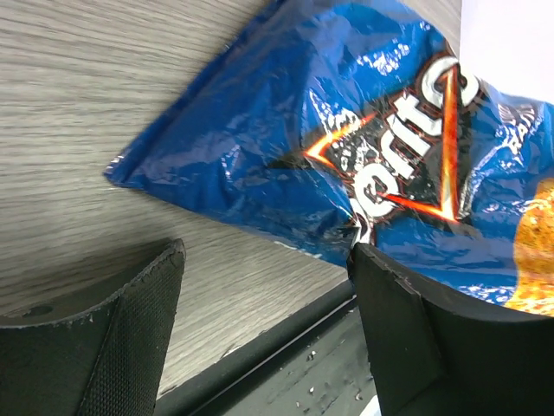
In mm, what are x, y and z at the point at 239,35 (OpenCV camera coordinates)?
(-19, -86, 167)

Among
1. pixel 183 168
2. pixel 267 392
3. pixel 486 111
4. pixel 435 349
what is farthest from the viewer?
pixel 267 392

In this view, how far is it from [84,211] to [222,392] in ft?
0.417

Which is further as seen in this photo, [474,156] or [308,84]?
[474,156]

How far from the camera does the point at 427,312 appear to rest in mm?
80

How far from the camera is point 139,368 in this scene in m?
0.098

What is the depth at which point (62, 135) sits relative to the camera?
0.368 ft

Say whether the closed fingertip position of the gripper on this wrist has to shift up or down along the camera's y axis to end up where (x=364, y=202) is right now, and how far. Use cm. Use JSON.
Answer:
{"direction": "up", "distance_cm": 2.2}

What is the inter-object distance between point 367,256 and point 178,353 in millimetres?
96

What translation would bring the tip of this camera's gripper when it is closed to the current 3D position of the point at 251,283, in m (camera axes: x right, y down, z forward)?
(-0.011, 0.023, 0.040)

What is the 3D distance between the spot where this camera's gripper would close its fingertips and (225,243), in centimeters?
3.2

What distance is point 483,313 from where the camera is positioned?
71 mm

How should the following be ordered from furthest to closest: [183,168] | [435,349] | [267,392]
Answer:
[267,392]
[183,168]
[435,349]

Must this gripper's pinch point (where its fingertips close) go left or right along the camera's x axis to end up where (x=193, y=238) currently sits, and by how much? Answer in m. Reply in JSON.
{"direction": "left", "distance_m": 0.035}

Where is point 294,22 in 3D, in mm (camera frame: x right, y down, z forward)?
(7, -82, 148)

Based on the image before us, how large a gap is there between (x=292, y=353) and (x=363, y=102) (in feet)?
0.545

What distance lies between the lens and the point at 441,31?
0.431 meters

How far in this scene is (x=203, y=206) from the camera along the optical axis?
0.134 meters

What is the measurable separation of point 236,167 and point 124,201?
4.5 centimetres

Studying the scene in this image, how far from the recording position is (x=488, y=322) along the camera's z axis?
0.058 meters

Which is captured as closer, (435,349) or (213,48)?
(435,349)

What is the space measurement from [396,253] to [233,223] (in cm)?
7.8

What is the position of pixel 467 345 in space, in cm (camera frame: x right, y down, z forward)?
(3.6, 2.6, 6.4)

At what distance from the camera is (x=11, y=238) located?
0.340 feet

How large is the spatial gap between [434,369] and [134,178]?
0.114 m

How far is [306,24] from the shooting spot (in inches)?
5.67
